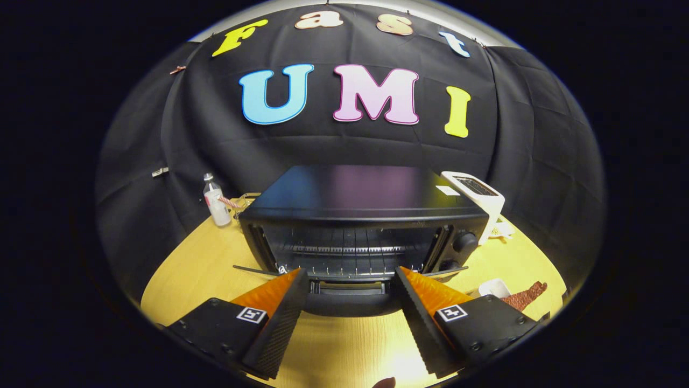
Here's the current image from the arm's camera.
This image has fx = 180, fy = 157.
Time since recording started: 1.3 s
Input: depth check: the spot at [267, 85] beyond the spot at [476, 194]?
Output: Yes
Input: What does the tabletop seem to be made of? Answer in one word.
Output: Wood
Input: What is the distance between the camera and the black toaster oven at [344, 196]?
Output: 0.226 m
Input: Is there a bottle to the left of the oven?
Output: Yes, there is.
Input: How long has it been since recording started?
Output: It has been 1.3 seconds since recording started.
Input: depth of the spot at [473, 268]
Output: 0.290 m
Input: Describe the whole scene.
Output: A fisheye view shows a two-fingered gripper in front of a black toaster oven on a light-coloured table. A bottle stands to the left of the oven, and a white object with a dark panel is to its right. Behind them, colourful letters hang on a black cloth backdrop.
